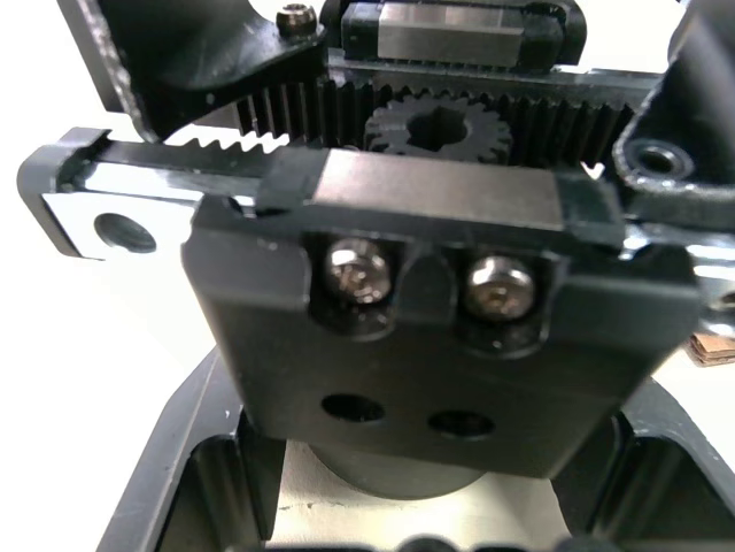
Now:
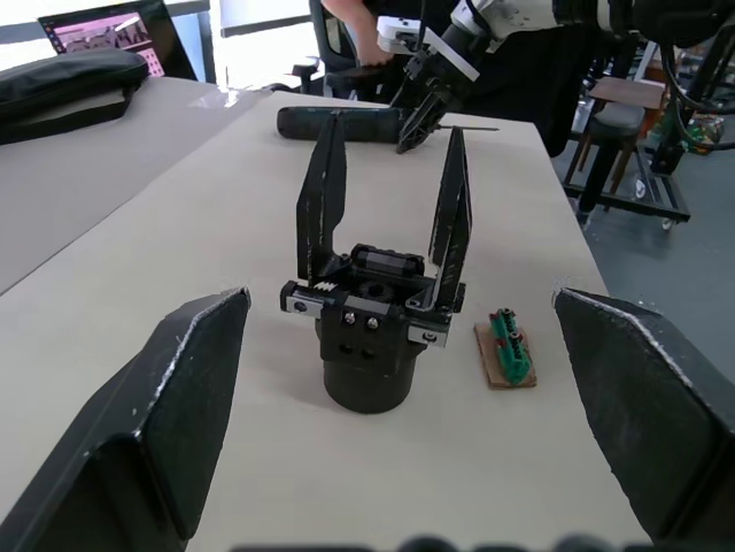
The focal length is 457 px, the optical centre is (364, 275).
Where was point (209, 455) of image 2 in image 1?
on the gripper
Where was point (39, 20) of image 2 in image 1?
out of view
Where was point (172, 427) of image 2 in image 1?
on the gripper
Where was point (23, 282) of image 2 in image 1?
out of view
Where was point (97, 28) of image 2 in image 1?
out of view
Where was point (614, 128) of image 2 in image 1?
out of view
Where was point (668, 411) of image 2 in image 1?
on the gripper
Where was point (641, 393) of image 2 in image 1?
on the gripper
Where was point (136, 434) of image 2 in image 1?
on the gripper
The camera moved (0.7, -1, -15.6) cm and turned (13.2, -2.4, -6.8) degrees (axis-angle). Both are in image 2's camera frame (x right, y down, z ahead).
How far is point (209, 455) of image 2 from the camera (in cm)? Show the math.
In image 1: it moves with the camera, so can't triangulate
Estimated depth ≈ 7.8 cm
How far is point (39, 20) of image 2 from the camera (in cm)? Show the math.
In image 1: out of view, so can't triangulate
Estimated depth ≈ 78.5 cm
